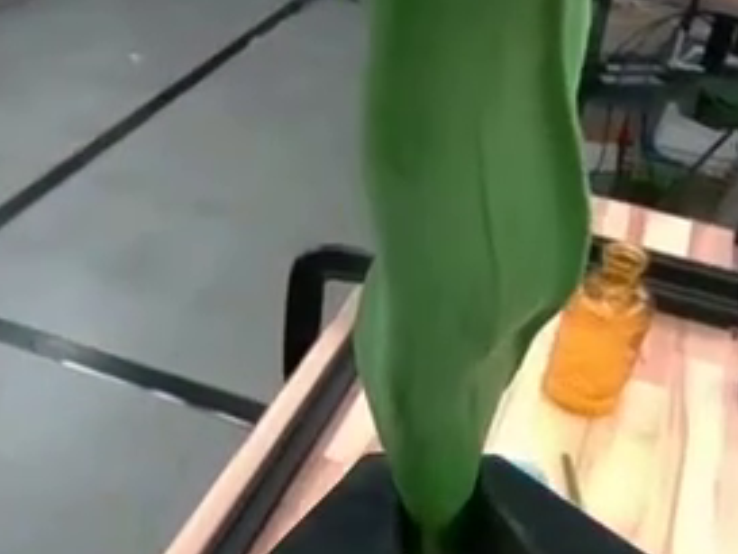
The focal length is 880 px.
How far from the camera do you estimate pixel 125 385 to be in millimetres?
1916

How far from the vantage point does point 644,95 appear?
2.94m

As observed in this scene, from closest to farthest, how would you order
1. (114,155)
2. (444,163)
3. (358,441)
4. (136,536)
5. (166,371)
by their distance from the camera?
1. (444,163)
2. (358,441)
3. (136,536)
4. (166,371)
5. (114,155)

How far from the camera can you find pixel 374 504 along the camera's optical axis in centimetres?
8.8

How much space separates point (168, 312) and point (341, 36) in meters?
2.12

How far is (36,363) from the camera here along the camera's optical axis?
1947 mm

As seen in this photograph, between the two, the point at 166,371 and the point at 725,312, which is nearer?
the point at 725,312

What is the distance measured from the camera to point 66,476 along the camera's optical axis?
65.96 inches

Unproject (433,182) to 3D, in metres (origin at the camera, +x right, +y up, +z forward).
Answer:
(0.005, 0.008, 0.075)

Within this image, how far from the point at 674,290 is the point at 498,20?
778mm

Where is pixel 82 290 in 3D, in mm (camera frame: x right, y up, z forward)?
(-724, -36, 2197)

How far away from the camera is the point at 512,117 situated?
7.3 cm

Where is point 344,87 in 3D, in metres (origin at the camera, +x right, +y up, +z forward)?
(-0.097, 0.724, 3.452)

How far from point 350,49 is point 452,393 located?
151.27 inches

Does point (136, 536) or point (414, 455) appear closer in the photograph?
point (414, 455)

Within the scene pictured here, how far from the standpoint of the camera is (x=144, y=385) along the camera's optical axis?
192.3cm

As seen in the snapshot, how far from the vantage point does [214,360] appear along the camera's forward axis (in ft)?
6.63

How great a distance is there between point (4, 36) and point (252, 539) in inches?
138.65

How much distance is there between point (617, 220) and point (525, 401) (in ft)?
1.07

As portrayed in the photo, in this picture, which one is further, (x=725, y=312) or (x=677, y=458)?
(x=725, y=312)

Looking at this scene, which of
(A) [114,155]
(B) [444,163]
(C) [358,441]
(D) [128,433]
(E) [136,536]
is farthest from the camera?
(A) [114,155]

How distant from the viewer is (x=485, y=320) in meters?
0.08
